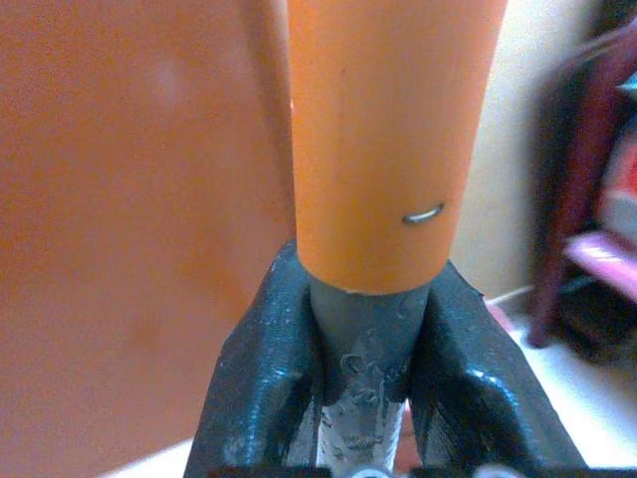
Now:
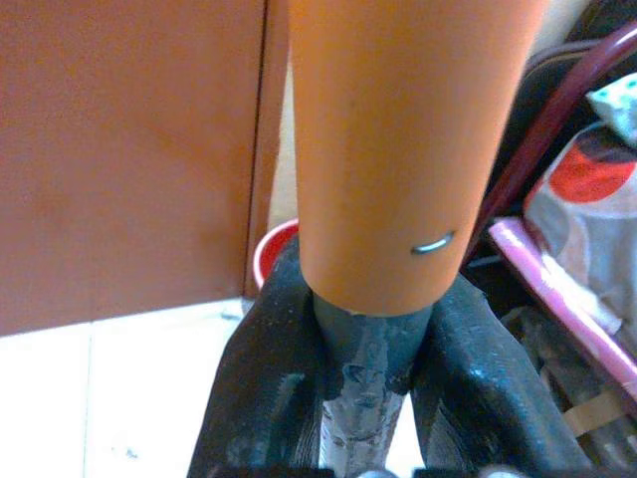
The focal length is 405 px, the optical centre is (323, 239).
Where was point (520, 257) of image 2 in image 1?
[613, 270]
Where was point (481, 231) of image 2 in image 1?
[560, 254]
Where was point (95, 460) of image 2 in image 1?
out of view
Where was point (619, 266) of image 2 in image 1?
out of view
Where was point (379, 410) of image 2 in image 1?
on the gripper
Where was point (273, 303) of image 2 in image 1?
on the gripper
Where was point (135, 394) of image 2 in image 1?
out of view
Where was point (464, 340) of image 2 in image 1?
on the gripper
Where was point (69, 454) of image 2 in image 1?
out of view
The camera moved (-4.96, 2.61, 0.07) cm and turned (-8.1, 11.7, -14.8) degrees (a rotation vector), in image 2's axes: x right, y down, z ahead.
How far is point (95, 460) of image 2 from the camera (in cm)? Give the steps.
In image 1: out of view, so can't triangulate
Estimated depth ≈ 69.6 cm
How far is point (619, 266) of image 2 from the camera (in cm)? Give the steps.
In image 1: out of view, so can't triangulate
Estimated depth ≈ 64.5 cm
